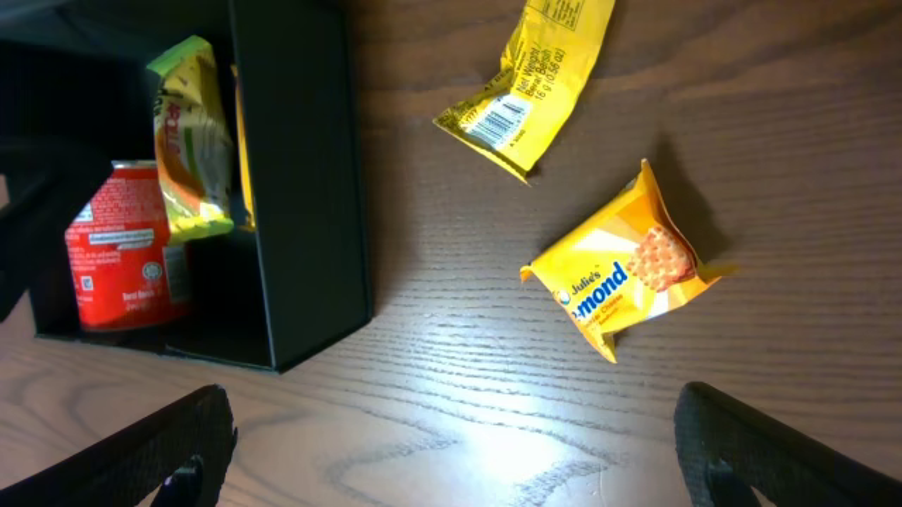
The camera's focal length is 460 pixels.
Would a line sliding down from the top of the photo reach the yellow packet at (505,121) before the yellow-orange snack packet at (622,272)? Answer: Yes
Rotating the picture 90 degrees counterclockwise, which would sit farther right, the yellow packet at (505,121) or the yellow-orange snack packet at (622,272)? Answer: The yellow-orange snack packet
